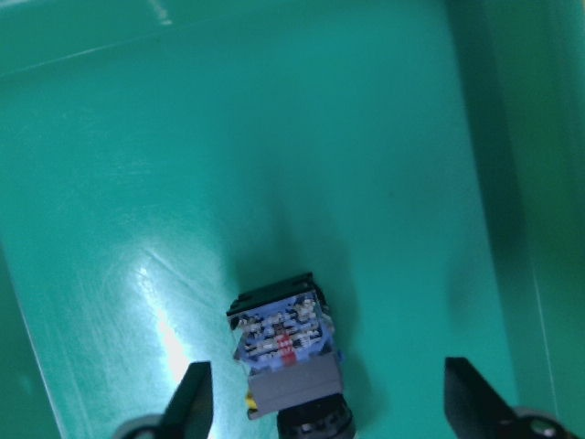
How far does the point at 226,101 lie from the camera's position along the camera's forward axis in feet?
0.549

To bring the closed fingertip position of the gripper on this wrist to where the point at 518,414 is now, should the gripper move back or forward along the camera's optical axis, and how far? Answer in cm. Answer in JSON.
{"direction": "back", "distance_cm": 4.8}

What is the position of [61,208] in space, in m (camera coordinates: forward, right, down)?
(0.171, -0.094, -0.005)

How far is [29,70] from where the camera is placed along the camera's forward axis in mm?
165

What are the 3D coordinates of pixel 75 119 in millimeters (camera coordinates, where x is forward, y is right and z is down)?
(167, -86, -40)

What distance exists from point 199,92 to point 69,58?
0.171ft

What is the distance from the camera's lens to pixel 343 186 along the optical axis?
6.73 inches

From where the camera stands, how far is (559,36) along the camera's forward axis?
13.9 centimetres

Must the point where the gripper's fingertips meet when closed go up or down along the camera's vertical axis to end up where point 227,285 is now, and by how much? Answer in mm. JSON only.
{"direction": "up", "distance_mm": 30}

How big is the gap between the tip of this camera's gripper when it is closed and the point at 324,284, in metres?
0.034

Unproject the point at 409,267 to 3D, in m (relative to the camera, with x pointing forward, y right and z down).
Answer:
(0.175, 0.047, 0.020)

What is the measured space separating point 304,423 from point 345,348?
37mm

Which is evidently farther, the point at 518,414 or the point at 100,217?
the point at 100,217

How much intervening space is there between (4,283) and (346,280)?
0.138 meters

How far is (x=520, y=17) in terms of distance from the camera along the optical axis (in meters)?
0.152

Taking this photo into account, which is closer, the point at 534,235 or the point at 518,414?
the point at 518,414

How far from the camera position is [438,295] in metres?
0.176

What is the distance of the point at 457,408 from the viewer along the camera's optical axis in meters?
0.142

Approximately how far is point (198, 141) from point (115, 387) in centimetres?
10.9

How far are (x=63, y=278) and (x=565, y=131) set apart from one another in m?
0.198

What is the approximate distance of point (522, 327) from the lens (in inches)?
6.98

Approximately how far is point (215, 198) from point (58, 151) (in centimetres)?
6.4

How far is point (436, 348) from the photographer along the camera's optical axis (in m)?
0.179

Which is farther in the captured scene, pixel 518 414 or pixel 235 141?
pixel 235 141

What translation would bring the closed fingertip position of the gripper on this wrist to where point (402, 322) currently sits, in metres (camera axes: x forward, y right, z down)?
(0.017, 0.033, -0.015)
